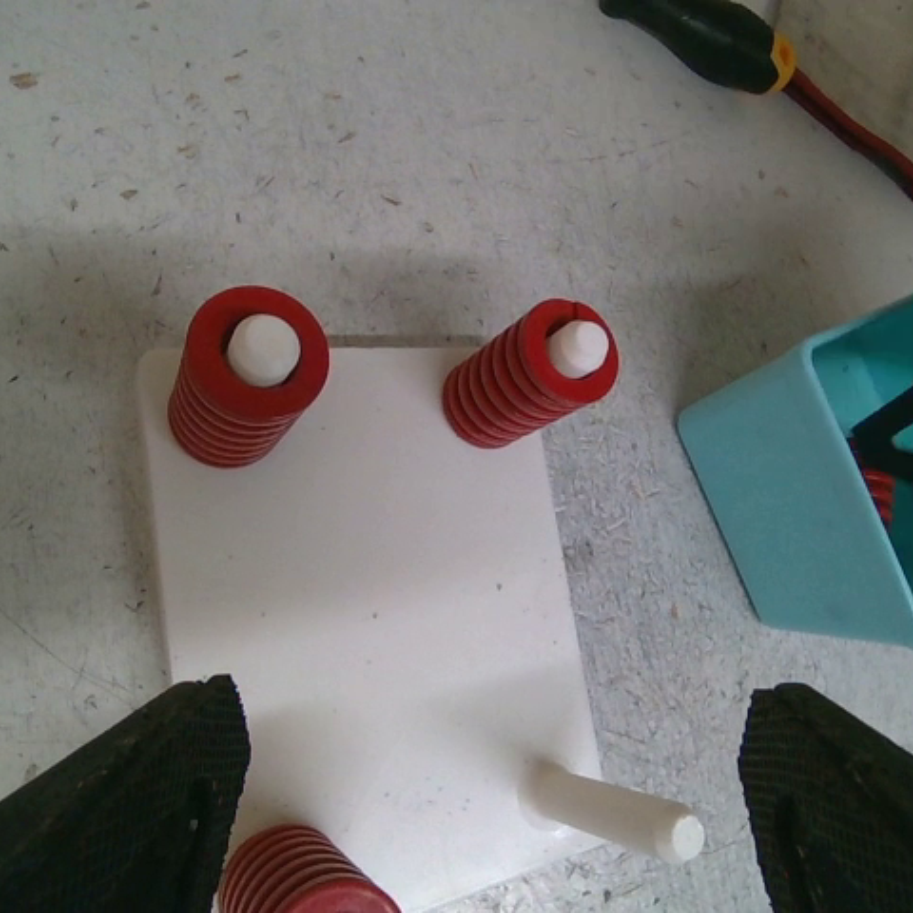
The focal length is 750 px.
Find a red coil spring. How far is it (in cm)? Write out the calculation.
Location: (508, 390)
Edges: (506, 329), (552, 421)
Size in the image = √((552 - 506)² + (421 - 329)²) = 103 px
True size ≈ 2.7 cm
Distance = focal length × true size / size in the image = 750 × 2.7 / 103 = 19.7 cm
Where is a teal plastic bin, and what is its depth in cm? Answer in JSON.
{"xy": [820, 562], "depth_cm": 25.5}
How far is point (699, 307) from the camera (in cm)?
31.5
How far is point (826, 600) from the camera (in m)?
0.26
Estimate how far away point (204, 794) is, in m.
0.09
